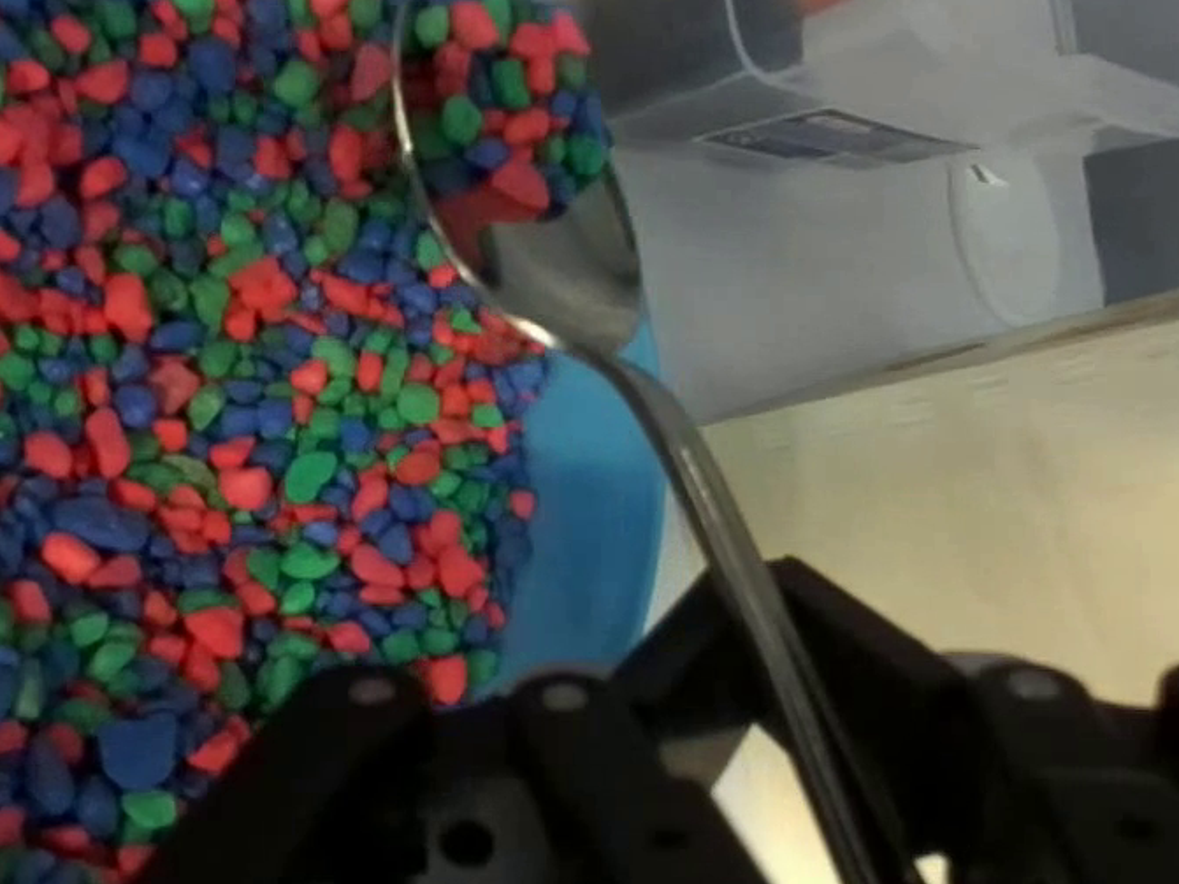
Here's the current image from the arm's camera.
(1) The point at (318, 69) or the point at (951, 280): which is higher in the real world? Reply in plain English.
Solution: It's the point at (318, 69).
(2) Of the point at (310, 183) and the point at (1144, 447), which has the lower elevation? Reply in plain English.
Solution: It's the point at (310, 183).
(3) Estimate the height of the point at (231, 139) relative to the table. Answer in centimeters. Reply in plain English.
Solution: It's 4.3 cm up.
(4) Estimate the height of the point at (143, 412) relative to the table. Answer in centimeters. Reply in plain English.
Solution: It's 2.9 cm up.
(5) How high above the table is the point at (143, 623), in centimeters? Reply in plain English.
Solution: It's 3.1 cm up.
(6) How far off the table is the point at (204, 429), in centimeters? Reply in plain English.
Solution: It's 2.6 cm up.
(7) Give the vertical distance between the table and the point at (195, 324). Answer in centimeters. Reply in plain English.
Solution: It's 2.9 cm up.
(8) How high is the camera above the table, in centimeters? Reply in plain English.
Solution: It's 22.2 cm up.
